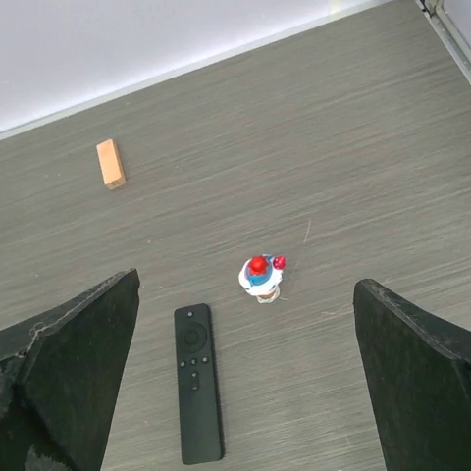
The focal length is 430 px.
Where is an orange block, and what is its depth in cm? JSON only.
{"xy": [107, 149], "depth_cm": 58.4}
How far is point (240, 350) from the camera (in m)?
0.430
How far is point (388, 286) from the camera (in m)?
0.424
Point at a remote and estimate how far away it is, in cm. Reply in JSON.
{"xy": [202, 439], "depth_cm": 39.1}
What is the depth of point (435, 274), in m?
0.418
